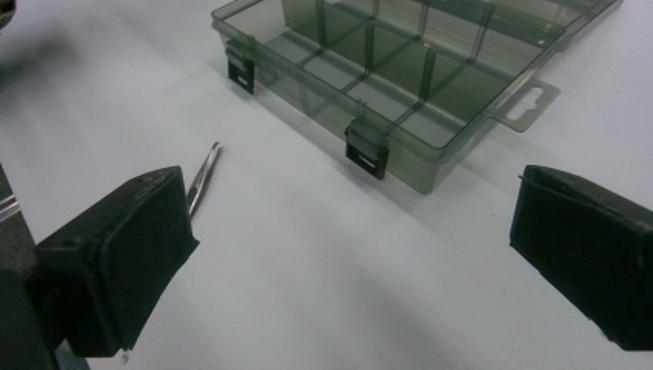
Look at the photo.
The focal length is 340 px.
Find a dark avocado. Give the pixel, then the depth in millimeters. I don't see the dark avocado anywhere in the frame.
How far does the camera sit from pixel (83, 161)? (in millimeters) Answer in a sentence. It's roughly 225 mm from the lens.
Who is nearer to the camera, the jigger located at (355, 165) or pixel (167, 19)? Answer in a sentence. I can't spot any jigger.
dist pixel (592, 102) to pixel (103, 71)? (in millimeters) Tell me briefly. About 373 mm, straight-line.
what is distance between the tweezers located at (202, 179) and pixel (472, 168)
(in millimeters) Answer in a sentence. It comes to 160 mm.
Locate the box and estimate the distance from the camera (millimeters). (399, 70), 227 mm
